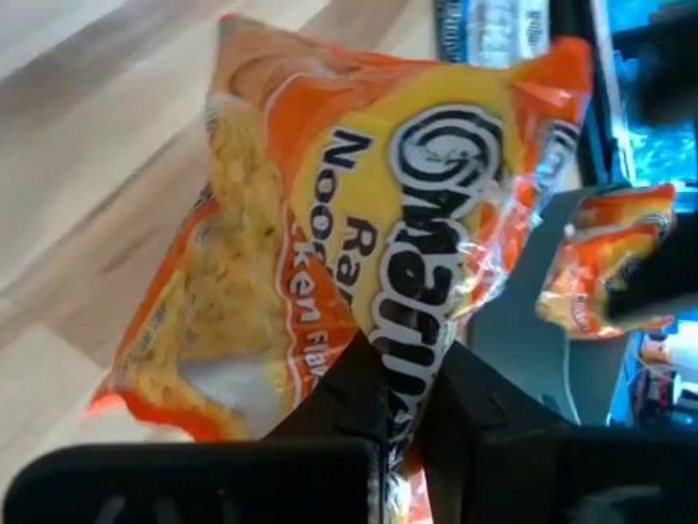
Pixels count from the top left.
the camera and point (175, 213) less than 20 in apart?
yes
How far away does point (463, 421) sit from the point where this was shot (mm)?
63 mm
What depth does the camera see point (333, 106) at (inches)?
3.7 in
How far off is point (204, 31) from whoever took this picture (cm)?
18.6 cm
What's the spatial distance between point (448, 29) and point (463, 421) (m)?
0.295 m
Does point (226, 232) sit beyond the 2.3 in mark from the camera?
yes
